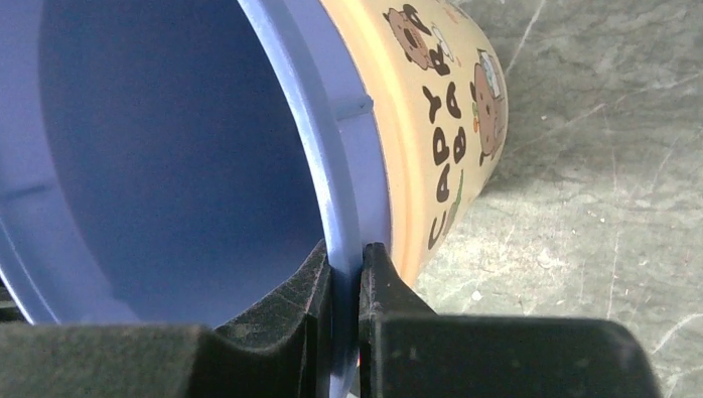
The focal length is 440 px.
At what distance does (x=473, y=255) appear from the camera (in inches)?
16.72

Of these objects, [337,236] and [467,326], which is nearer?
[467,326]

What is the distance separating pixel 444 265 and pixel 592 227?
150mm

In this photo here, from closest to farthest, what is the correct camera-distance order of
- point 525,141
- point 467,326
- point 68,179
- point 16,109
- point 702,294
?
point 467,326 < point 16,109 < point 68,179 < point 702,294 < point 525,141

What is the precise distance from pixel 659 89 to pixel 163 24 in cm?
33.1

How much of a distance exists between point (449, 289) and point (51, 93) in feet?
1.209

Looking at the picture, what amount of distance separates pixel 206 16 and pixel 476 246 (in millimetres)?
306

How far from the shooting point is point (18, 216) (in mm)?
243

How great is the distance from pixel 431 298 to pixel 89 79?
364 mm

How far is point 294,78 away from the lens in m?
0.114

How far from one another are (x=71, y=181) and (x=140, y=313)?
86 mm

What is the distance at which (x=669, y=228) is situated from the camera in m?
0.312

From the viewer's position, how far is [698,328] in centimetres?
30.9

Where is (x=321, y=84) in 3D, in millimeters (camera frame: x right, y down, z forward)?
(-8, -31, 119)

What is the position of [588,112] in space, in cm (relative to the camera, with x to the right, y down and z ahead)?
(18.8, -6.9, 33.7)

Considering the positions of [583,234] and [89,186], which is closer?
[89,186]

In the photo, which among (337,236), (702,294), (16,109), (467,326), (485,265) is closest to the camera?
(467,326)

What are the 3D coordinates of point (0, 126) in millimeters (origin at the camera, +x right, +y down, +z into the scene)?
(-182, -38, 231)

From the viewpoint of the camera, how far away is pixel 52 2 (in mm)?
213

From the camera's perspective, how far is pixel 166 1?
231 mm

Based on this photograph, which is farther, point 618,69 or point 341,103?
point 618,69

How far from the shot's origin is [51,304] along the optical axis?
0.802ft

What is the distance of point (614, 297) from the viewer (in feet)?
1.129
